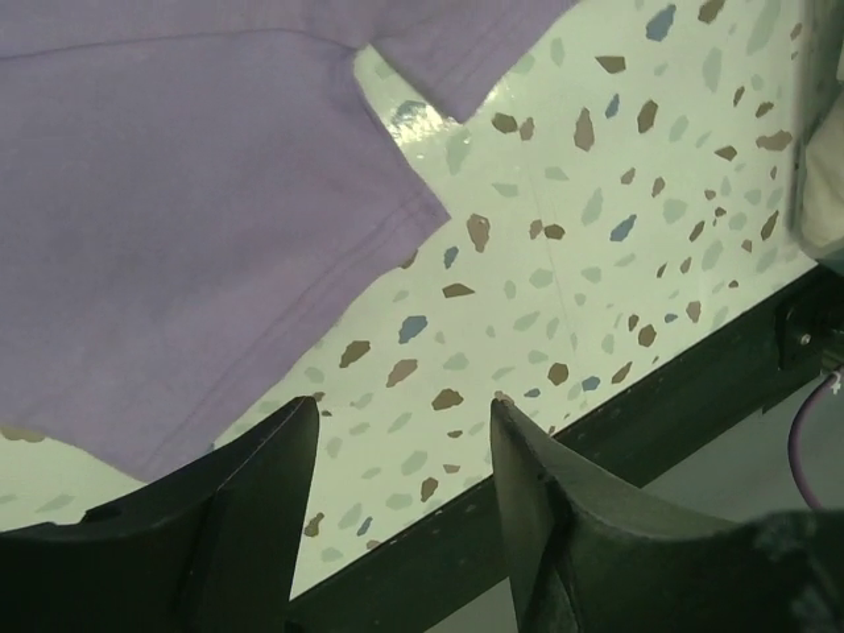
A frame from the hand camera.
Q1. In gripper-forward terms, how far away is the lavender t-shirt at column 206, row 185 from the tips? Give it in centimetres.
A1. 9.2

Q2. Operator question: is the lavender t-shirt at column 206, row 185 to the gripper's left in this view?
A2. Yes

